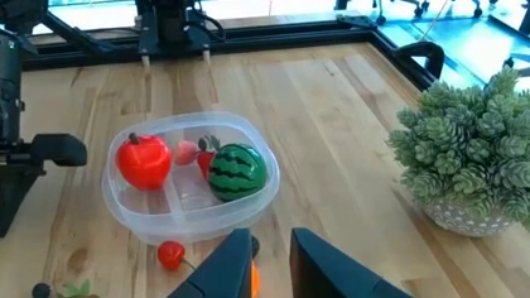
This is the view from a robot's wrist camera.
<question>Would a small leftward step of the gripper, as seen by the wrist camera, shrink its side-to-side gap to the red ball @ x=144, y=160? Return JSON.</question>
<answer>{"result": "yes"}</answer>
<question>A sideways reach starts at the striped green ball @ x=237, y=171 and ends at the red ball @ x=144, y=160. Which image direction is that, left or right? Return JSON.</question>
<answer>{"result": "left"}</answer>
